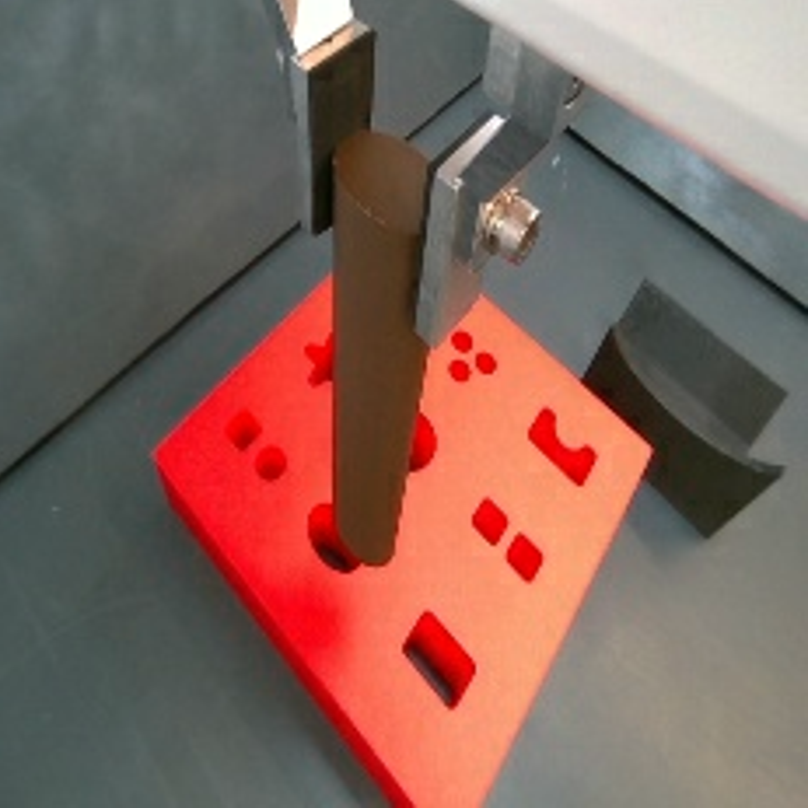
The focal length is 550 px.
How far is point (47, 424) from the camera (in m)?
0.378
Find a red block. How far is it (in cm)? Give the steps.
Pixel: (431, 662)
Edges: (289, 655), (568, 375)
Size in the image = √((568 - 289)² + (655 - 375)²) = 395 px
Physical size ≈ 23.1 cm
Depth = focal length · physical size / size in the image = 550 · 23.1 / 395 = 32.2 cm
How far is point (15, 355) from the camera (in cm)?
36.5
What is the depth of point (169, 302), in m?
0.424
